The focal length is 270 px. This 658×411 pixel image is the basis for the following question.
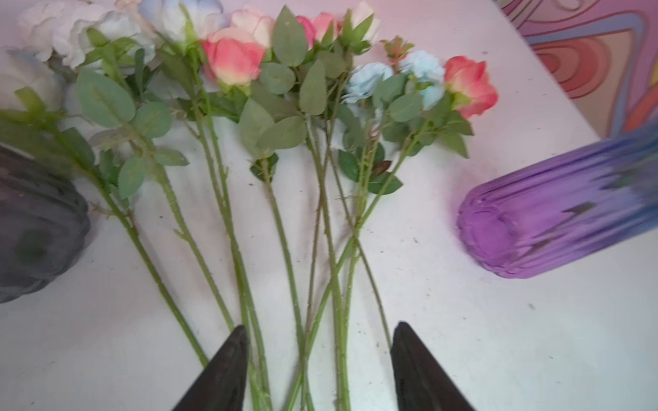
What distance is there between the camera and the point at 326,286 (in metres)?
0.27

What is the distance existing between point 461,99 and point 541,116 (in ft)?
0.65

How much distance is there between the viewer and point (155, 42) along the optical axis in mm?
264

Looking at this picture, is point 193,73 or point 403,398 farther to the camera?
point 193,73

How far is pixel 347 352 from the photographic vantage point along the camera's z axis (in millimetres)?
259

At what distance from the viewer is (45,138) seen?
0.23 metres

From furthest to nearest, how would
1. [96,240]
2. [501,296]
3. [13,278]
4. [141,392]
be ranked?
[501,296] → [96,240] → [141,392] → [13,278]

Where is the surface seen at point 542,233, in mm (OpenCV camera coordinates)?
(195, 23, 257)

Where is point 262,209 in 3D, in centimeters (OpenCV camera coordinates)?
(-7.1, 0.3, 28.5)

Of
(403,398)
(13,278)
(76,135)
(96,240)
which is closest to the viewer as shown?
(403,398)

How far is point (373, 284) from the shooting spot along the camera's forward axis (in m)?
0.28

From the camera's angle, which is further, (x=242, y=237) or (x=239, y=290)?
(x=242, y=237)

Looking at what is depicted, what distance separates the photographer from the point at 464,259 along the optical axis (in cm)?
32.7

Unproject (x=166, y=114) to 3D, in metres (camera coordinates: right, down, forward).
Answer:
(-0.153, -0.080, 0.241)

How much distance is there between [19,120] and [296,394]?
326 mm

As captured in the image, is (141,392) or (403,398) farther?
(141,392)

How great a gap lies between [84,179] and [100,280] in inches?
3.78

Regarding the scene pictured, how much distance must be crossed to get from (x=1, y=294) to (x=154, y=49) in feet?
0.76

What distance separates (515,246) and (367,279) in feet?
0.50

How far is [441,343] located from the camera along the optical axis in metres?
0.29

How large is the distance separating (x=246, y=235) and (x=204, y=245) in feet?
0.13

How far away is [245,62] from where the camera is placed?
288 mm

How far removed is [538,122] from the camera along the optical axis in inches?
17.75
